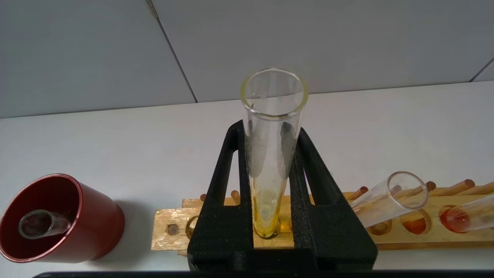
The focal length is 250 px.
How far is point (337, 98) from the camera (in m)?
0.370
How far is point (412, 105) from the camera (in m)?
0.349
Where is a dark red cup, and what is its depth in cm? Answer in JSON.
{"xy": [92, 220], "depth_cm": 24.6}
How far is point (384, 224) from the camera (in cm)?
20.1
